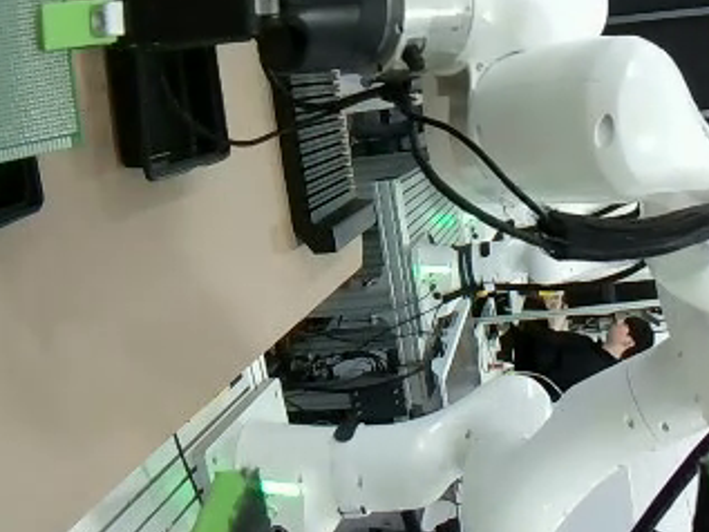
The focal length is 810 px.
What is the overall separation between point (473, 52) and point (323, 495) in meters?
0.675

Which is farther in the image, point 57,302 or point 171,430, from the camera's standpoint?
point 171,430

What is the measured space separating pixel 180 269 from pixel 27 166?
9.23 inches

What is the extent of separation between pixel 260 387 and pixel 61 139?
2.487 ft

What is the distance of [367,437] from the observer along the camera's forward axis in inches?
38.86

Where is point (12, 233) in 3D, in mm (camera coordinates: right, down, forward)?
(-210, -17, 464)

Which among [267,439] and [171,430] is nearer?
[171,430]

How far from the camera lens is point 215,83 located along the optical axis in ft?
2.285

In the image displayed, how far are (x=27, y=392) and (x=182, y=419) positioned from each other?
19.1 centimetres

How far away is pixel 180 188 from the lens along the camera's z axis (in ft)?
2.224

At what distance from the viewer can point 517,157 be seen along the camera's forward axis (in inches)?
17.11

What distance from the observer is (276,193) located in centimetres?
88.4

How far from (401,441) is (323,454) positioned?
9.9cm

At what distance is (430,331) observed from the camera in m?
2.073

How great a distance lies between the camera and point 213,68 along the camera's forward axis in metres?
0.691

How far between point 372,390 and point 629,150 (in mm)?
1888

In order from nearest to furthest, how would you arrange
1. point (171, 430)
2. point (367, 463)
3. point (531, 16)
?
point (531, 16) → point (171, 430) → point (367, 463)

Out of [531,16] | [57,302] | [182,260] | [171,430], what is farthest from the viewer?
[182,260]

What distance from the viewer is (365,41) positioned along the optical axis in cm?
41.9

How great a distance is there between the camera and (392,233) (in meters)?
1.931

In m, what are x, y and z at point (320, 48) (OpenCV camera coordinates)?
(-0.019, -0.113, 0.411)

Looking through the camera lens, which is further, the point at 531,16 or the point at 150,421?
the point at 150,421

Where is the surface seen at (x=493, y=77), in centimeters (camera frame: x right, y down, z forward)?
(7.8, -10.8, 44.8)
